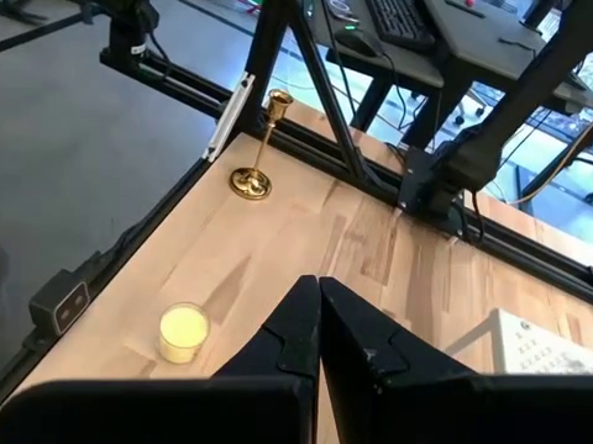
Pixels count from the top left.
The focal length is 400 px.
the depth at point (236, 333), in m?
0.46 m
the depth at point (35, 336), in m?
0.38 m
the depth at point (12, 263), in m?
1.27 m
